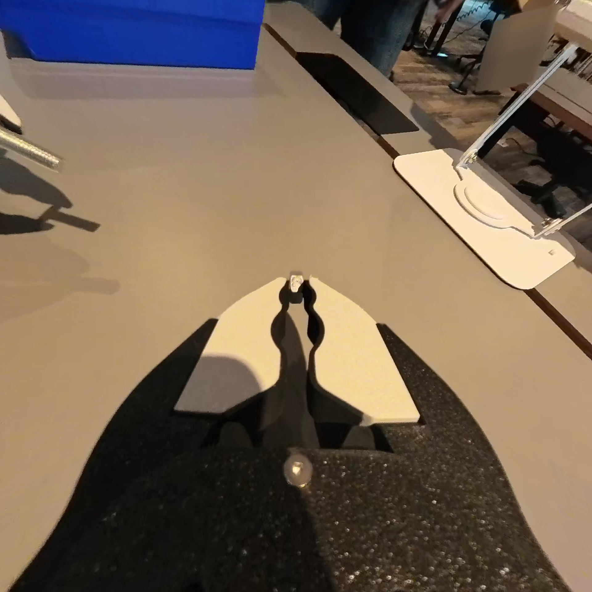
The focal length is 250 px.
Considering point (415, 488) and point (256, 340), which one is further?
point (256, 340)

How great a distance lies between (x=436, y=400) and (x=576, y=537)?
0.692 ft

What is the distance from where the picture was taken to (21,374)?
0.14 m

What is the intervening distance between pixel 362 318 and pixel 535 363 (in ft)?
0.75

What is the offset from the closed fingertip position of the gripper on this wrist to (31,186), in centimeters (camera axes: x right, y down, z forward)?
(-20.8, -7.6, 5.3)

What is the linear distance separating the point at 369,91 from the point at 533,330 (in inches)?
17.68

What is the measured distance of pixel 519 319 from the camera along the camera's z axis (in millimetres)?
242

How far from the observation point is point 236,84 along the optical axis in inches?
13.64

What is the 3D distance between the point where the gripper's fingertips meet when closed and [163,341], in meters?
0.10

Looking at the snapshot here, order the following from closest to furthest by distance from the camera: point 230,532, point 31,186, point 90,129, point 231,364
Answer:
point 230,532, point 231,364, point 31,186, point 90,129

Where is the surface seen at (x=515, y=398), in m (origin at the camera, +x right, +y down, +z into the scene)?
(0.175, 0.082, 0.198)

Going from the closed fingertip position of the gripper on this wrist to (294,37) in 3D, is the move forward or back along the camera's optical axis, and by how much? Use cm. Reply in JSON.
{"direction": "forward", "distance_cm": 34.1}

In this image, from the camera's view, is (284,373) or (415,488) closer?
(415,488)

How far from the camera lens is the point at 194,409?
2.47 inches

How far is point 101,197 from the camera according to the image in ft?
0.67

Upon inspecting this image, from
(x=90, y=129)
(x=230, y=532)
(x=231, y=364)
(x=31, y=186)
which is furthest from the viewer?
(x=90, y=129)

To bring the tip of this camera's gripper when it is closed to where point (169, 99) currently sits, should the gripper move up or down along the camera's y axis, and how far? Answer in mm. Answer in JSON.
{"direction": "up", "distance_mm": 221}

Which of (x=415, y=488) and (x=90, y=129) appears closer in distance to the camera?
(x=415, y=488)

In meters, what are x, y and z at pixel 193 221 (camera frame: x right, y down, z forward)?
(-0.088, -0.065, 0.214)

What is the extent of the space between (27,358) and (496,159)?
318.6 centimetres

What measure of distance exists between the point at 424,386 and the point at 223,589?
0.196 ft

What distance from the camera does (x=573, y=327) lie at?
0.25m

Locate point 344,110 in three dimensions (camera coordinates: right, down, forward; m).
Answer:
(0.074, -0.283, 0.379)

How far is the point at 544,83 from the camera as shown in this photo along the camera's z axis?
1144mm

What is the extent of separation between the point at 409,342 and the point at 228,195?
0.691ft

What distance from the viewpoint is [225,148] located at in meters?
0.27

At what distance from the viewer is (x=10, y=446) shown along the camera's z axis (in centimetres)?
12.2
